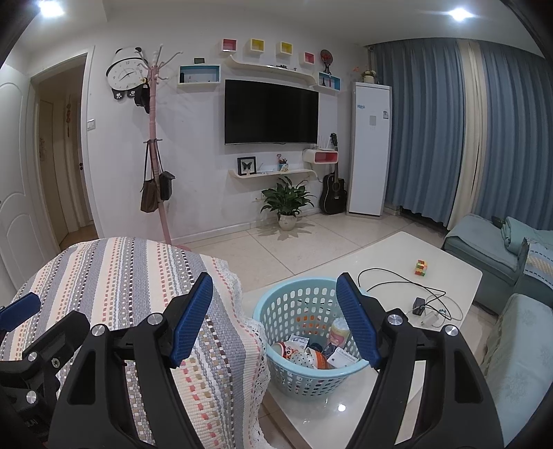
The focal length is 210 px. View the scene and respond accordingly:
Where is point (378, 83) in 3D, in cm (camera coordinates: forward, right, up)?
(207.0, 131.9, 182.6)

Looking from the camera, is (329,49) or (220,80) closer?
(220,80)

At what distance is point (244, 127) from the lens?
1803 mm

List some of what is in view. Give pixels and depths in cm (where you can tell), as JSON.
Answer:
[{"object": "black cable", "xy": [399, 282]}, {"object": "white low table", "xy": [408, 256], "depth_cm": 102.0}, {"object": "light blue perforated plastic basket", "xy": [294, 307], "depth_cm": 50.2}, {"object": "coloured cube", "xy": [421, 268], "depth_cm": 84.8}]

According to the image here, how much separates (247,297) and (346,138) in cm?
249.5

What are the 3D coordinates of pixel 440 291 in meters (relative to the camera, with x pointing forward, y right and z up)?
(0.685, 0.710, -0.292)

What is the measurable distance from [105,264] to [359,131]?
8.548 feet

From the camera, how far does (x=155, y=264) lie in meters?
0.382

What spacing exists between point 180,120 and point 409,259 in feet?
6.483

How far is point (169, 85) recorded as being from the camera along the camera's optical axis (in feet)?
4.481

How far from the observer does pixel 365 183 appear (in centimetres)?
243.3

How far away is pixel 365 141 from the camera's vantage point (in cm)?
224.8

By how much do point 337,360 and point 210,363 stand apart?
245 millimetres

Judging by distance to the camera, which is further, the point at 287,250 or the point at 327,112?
the point at 327,112

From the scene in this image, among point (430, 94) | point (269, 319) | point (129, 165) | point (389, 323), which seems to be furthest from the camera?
point (430, 94)

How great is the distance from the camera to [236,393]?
0.208 metres

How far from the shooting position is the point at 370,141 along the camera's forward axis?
2226mm

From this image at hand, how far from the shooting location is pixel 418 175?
2186 mm
